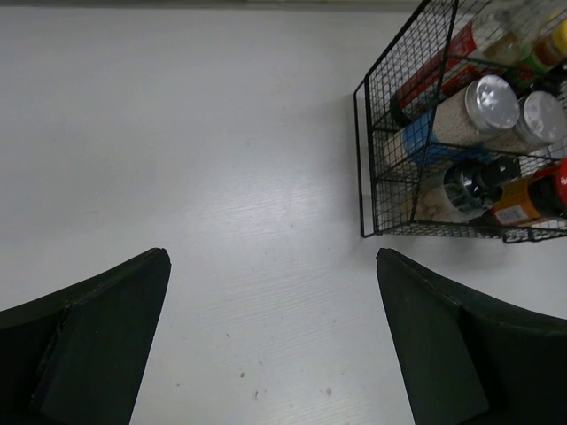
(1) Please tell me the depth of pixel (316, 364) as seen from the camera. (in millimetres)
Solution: 418
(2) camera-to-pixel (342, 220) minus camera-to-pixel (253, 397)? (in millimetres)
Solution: 76
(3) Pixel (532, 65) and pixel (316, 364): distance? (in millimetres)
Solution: 405
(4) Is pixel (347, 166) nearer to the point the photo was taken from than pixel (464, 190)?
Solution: nope
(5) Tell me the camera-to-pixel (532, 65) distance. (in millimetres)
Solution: 356
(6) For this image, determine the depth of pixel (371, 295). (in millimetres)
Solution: 455
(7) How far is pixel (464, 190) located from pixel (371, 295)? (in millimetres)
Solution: 180
